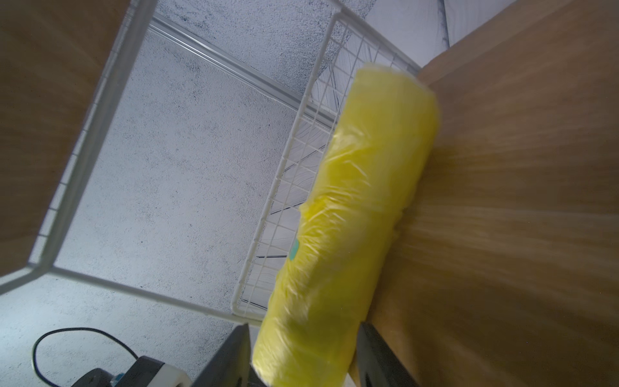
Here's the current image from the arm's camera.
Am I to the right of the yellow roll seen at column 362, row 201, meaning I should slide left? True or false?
false

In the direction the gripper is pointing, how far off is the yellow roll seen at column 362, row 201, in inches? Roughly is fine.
1 in

